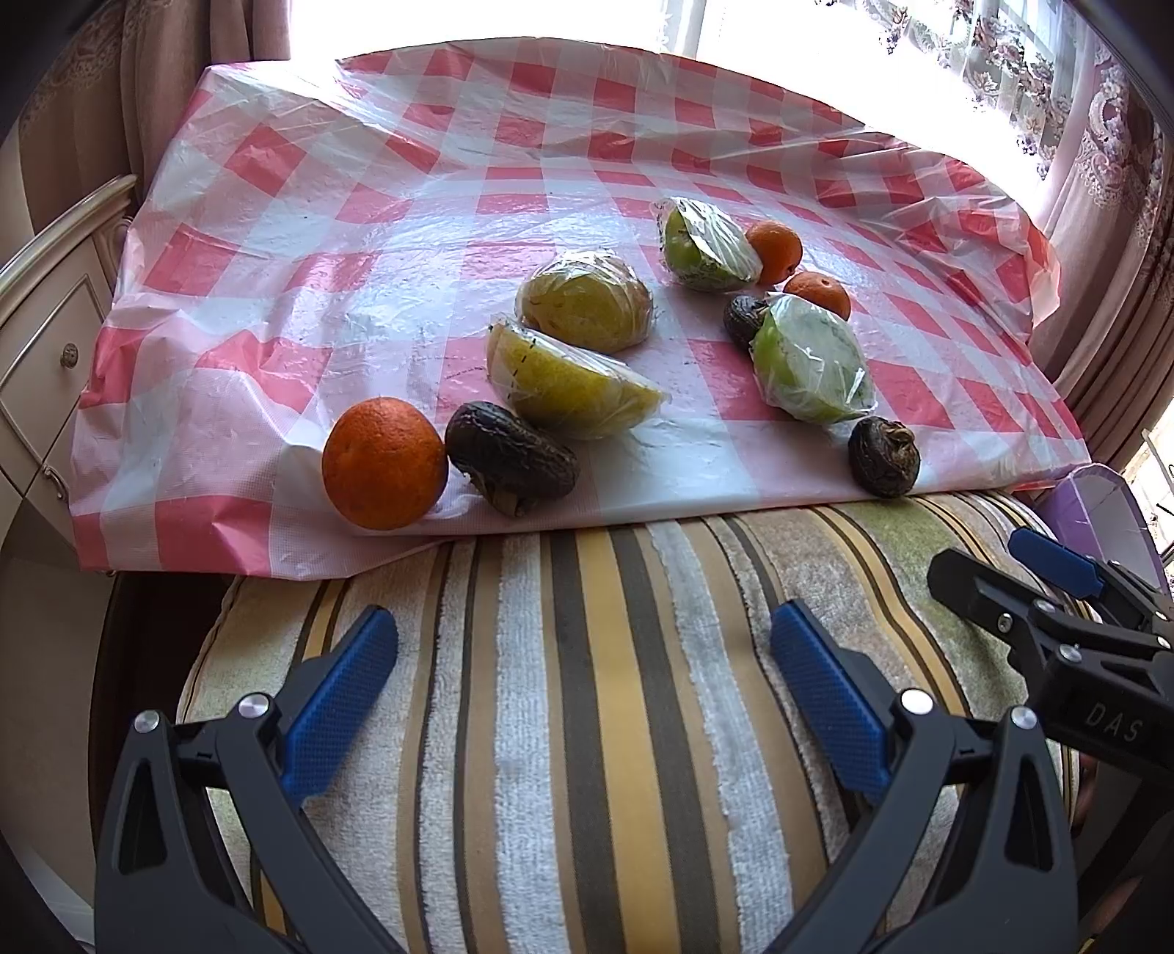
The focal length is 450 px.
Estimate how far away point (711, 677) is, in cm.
9.9
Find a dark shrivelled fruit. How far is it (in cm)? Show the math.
Position in the image: (511, 461)
Edges: (447, 425), (561, 498)
Size in pixels = √((561 − 447)² + (498 − 425)²) = 135 px
Physical size ≈ 3.8 cm
Depth = focal length × physical size ÷ size in pixels = 450 × 3.8 ÷ 135 = 12.7 cm
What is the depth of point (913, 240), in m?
0.436
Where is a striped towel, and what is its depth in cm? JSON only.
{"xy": [587, 734], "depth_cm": 8.8}
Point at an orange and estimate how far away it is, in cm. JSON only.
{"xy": [384, 462], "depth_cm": 11.0}
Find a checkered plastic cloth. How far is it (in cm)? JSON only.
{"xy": [367, 220], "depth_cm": 27.9}
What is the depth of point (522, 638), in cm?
10.7
